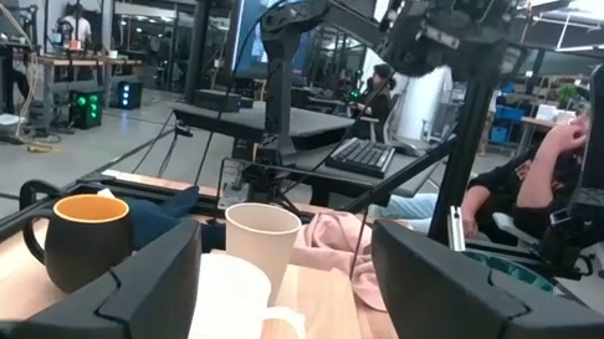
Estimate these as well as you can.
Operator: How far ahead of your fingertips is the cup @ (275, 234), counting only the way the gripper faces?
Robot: 268mm
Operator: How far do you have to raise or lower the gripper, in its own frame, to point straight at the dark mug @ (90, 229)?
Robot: down 166mm
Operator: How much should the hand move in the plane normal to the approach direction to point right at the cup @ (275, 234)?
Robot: right 13mm / down 146mm
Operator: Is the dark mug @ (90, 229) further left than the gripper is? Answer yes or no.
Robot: yes
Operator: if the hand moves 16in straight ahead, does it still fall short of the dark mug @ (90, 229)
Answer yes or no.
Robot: no
